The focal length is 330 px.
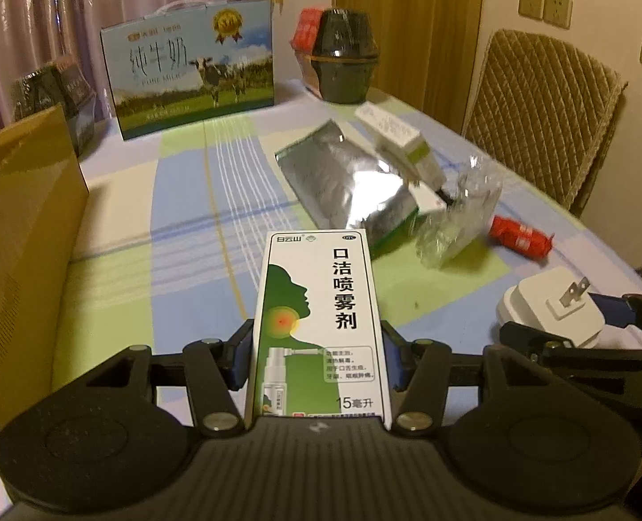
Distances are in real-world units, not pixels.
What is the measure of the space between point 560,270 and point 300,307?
167 mm

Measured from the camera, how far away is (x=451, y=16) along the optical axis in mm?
692

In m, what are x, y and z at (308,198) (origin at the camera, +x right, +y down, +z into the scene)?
(-0.012, -0.059, 0.308)

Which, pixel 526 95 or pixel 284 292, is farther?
pixel 526 95

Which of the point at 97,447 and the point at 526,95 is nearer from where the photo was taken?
the point at 97,447

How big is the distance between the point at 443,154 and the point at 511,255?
200mm

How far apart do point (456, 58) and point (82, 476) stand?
3.593 feet

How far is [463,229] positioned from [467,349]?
3.65 inches

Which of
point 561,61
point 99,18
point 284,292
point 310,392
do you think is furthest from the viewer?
point 99,18

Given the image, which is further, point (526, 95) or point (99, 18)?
point (99, 18)

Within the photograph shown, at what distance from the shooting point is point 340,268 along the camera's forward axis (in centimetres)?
15.6

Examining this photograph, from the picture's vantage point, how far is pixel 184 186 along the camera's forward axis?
355 millimetres

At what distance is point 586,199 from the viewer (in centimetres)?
64.7

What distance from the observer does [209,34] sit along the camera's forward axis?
40.1 centimetres

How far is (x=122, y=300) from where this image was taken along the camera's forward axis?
23.7cm

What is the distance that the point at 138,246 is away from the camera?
0.283 m

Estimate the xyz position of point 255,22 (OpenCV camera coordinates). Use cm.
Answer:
(-10.3, -37.5, 41.6)

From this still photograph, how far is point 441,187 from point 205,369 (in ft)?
1.000

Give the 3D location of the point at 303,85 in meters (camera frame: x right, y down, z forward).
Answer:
(-0.036, -0.370, 0.632)

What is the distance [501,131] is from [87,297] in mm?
971

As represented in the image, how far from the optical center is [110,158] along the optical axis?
1.366ft

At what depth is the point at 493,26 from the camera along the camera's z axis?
695 millimetres

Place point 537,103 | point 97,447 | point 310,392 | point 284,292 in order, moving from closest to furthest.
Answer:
point 97,447 < point 310,392 < point 284,292 < point 537,103
